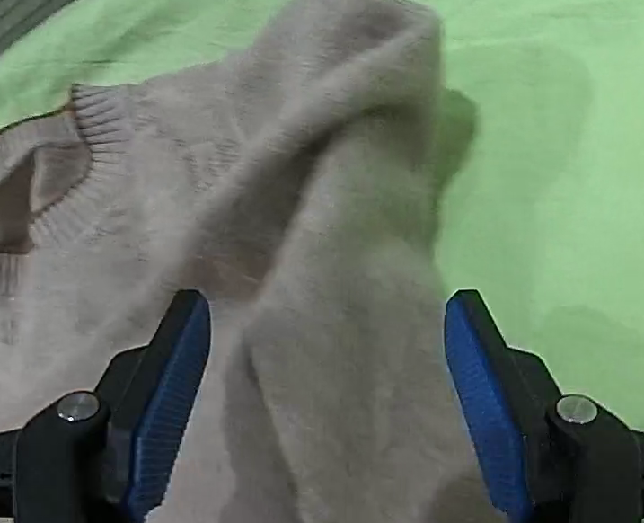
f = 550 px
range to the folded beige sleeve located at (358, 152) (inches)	5.4
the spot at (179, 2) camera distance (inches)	8.2
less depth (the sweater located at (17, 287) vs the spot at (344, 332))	spot at (344, 332)
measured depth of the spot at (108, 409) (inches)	3.1
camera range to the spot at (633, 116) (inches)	4.8
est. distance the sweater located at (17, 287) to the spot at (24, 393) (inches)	2.1
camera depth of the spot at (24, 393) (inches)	8.7
